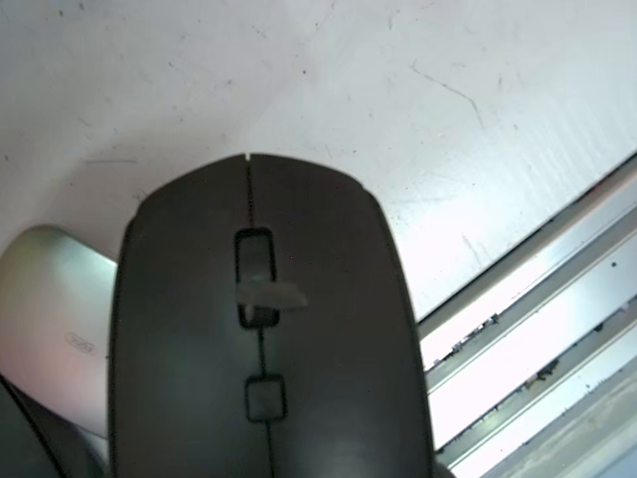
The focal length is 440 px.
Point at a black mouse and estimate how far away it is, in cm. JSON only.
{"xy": [273, 442], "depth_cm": 7.1}
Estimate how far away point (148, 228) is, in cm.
8.2
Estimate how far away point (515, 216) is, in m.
0.176
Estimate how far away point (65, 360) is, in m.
0.151
